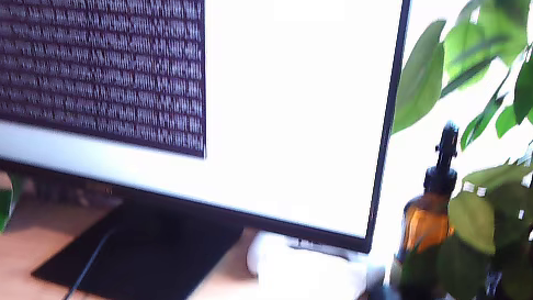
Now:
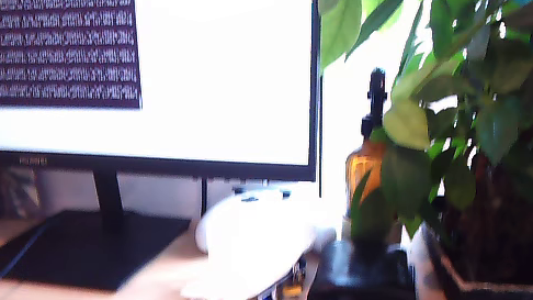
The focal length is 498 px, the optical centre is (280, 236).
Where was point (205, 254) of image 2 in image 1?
[255, 278]
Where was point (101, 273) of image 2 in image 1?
[160, 293]
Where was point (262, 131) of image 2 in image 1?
[323, 199]
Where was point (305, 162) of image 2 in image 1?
[362, 233]
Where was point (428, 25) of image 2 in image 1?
[512, 86]
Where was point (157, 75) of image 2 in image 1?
[223, 130]
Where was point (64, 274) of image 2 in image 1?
[124, 290]
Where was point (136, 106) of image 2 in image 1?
[200, 155]
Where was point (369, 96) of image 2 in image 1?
[437, 149]
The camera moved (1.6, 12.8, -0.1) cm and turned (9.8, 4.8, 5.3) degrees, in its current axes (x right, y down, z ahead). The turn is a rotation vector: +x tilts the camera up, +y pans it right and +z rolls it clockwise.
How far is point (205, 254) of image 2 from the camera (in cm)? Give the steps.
Match in image 1: (255, 278)
Lens distortion: small
Without the rotation = (255, 278) rotated by (-9.8, -4.8, -5.3) degrees = (220, 371)
Parallax in y = 371 - 254 = 117 px
Pixels from centre = 371 - 236 = 135 px
Depth = (focal length * move down - pixels from centre * move ahead) / parallax = (498 * 12.8 - 135 * (-0.1)) / 117 = (6374.4 - (-13.5)) / 117 = 6387.9 / 117 = 54.6 cm
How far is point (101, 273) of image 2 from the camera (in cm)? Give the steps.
Match in image 1: (160, 293)
Lens distortion: small
Without the rotation = (160, 293) rotated by (-9.8, -4.8, -5.3) degrees = (120, 398)
Parallax in y = 398 - 273 = 125 px
Pixels from centre = 398 - 236 = 162 px
Depth = (focal length * move down - pixels from centre * move ahead) / parallax = (498 * 12.8 - 162 * (-0.1)) / 125 = (6374.4 - (-16.2)) / 125 = 6390.6 / 125 = 51.1 cm
